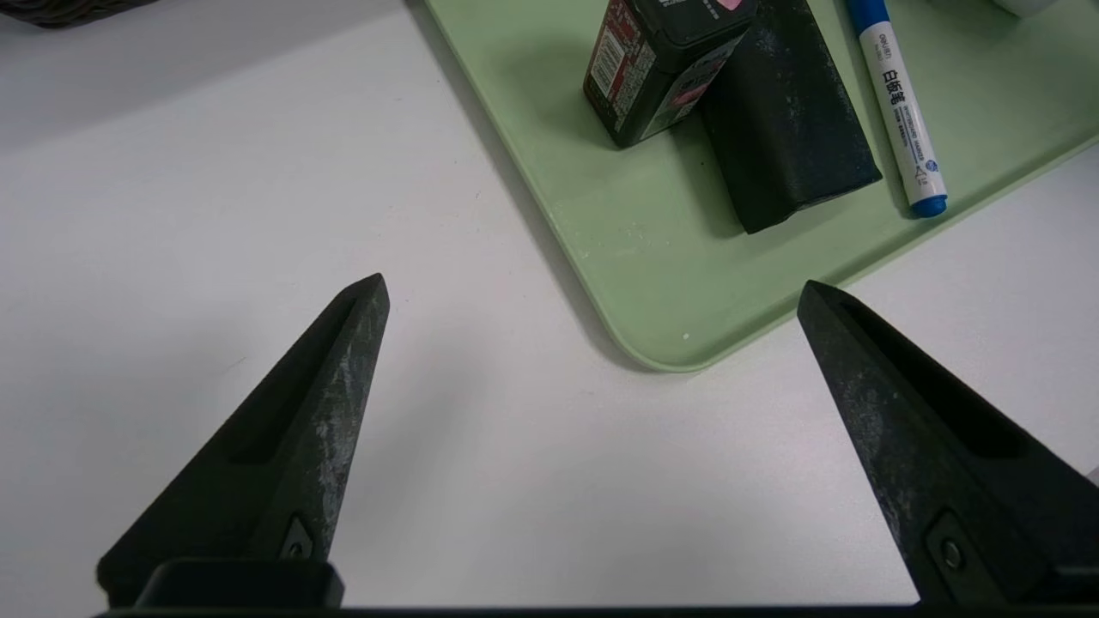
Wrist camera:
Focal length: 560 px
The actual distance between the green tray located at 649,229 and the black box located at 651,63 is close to 0.08 m.
